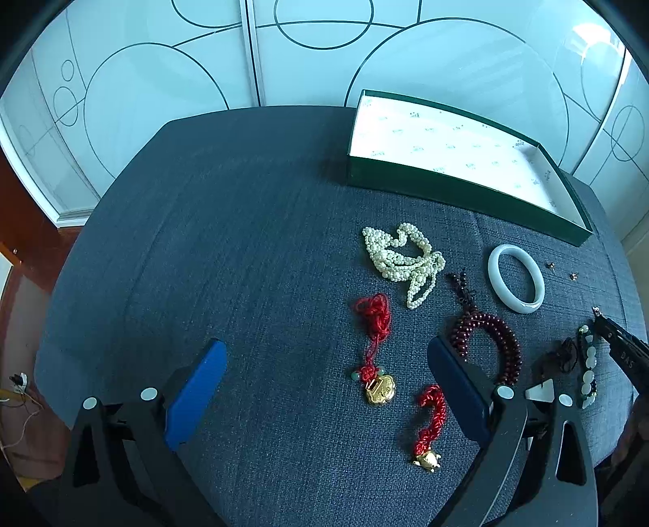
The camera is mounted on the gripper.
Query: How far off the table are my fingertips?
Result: 3.1 cm.
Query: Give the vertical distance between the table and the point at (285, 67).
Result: 6.5 cm.
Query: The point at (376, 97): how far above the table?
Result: 2.6 cm.
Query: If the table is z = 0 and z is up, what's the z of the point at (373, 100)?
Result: 2.1 cm.
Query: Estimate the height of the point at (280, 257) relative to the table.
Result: 0.0 cm.
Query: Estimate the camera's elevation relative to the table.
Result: 16.1 cm.
